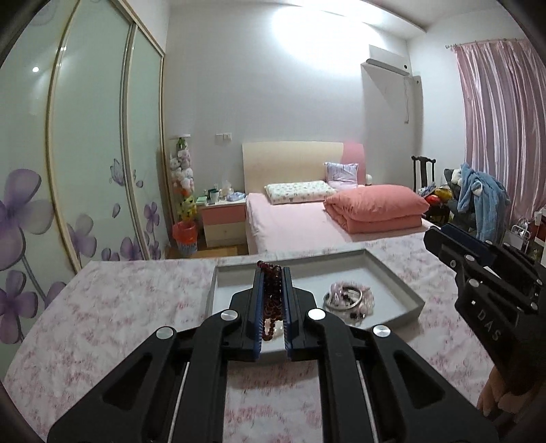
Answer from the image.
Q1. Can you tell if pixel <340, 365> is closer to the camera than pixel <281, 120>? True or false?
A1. true

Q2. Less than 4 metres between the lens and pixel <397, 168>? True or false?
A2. true

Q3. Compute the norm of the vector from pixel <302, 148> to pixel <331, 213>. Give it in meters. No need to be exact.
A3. 1.0

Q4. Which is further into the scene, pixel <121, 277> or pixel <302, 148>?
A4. pixel <302, 148>

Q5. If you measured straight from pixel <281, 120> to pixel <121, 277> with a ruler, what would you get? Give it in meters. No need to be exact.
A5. 2.2

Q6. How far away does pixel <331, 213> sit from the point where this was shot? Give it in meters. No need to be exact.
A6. 1.6

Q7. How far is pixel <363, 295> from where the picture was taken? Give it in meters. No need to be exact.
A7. 0.3

